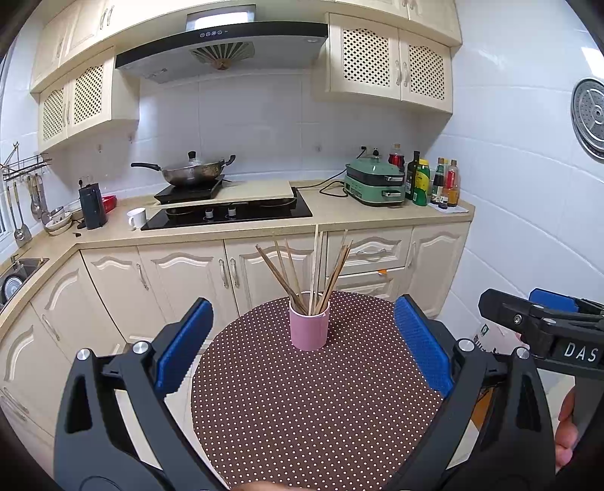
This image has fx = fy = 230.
Q: What depth would a depth sensor at the camera report for the dotted counter at column 317, row 407 (inches)? Answer in a sentence.
A: It's roughly 13.0 in from the lens.
Q: Please compare pixel column 215, row 353 and pixel column 383, row 90 and say which is nearer to the camera. Tell me briefly.
A: Looks like pixel column 215, row 353.
Q: Please verify whether the lens is less than 100 in from pixel column 453, row 158. Yes or no?
A: Yes
Q: Say the depth of pixel column 264, row 191. (in inches) Answer in a sentence.
A: The depth is 40.5 in.
Q: From the camera's viewpoint, is pixel column 182, row 274 closer in than pixel column 373, row 371? Yes or no?
A: No
Q: From the camera, how far is pixel column 132, row 235 (inches)? Tell me briefly.
A: 31.1 in or so.
Q: how far apart the dotted counter at column 317, row 407 and pixel column 264, row 191
(in inches) Tell me briefly.
A: Estimated: 34.7 in.
